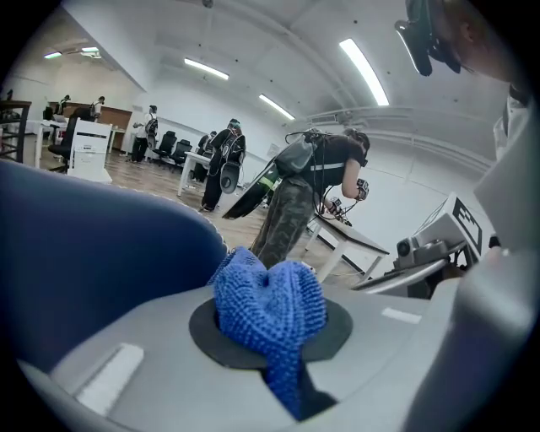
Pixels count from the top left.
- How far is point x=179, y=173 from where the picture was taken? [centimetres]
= 326.4
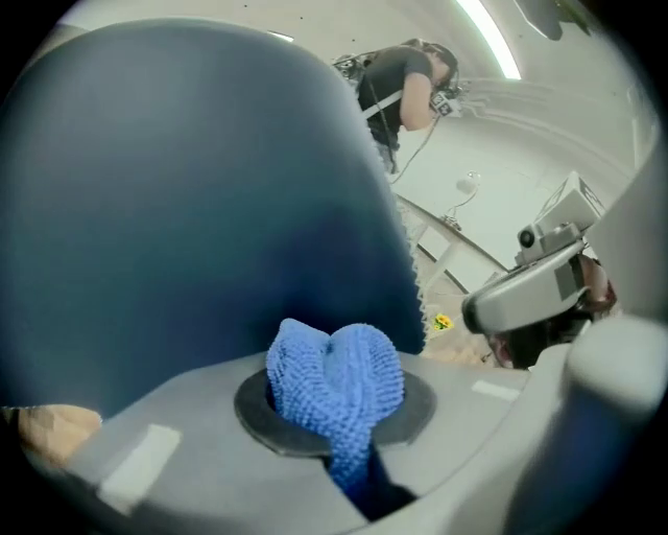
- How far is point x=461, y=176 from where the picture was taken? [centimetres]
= 219.0
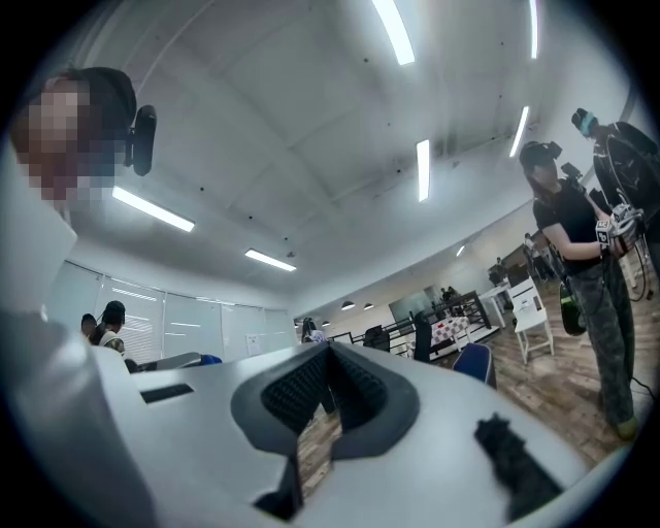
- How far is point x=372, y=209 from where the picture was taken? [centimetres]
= 371.1
